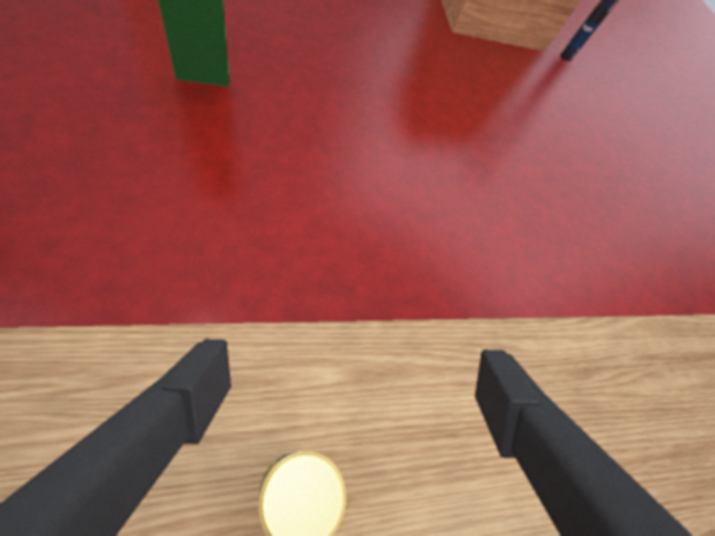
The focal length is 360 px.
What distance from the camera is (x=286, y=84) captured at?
5.813 feet

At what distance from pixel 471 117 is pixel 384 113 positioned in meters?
0.517

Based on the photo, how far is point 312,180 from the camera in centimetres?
154.0

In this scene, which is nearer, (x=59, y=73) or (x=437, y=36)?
(x=59, y=73)

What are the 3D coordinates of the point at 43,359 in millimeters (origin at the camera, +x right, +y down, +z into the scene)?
(-348, 102, 401)

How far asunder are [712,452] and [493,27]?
261.2 centimetres

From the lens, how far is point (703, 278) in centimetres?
185.3

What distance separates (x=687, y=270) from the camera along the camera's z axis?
1.854 metres

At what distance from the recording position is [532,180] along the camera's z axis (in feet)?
6.178

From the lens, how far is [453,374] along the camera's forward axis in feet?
1.663

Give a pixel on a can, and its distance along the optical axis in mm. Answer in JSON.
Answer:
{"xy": [302, 496], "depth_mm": 308}

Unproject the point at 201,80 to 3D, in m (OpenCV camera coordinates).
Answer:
(-0.700, -0.845, 1.625)

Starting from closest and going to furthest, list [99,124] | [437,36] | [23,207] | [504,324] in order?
[504,324] < [23,207] < [99,124] < [437,36]

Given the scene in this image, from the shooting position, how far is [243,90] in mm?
1686

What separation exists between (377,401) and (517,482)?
205mm

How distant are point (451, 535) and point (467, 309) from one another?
42.41 inches

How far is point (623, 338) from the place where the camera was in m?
0.608

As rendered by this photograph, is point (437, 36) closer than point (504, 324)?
No
